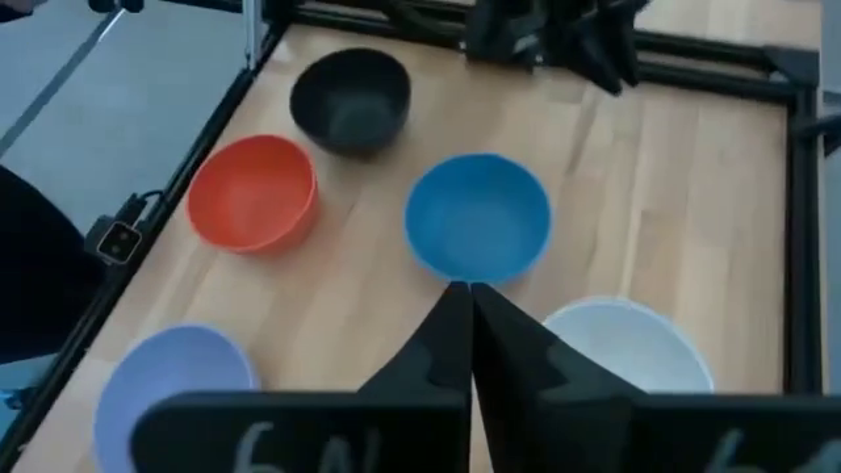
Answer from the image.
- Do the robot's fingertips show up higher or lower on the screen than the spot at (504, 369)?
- Higher
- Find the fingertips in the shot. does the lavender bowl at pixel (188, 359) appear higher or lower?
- Lower
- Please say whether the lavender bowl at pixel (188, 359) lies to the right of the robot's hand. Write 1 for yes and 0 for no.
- 0
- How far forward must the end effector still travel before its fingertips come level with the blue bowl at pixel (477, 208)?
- 371 millimetres
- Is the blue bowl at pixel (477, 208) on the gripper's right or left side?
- Right
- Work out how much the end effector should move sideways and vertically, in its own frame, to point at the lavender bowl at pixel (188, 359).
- Left by 246 millimetres, down by 213 millimetres
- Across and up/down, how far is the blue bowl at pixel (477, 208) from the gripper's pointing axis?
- Right by 56 millimetres, down by 87 millimetres
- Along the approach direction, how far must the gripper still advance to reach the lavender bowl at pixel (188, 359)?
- 258 millimetres
